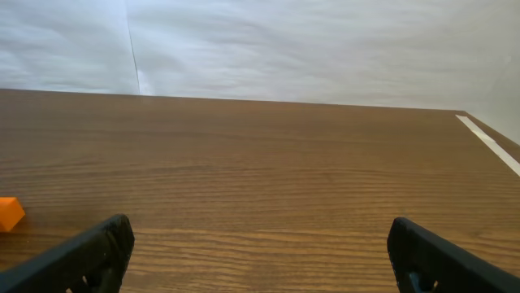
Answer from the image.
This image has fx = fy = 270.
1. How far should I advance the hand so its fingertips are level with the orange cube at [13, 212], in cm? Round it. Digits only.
15
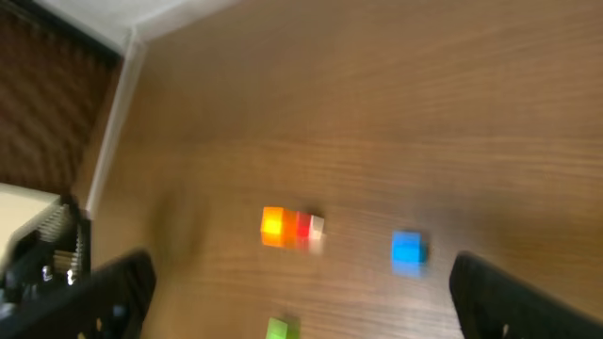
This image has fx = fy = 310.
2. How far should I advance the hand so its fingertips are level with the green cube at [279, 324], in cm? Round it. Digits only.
16
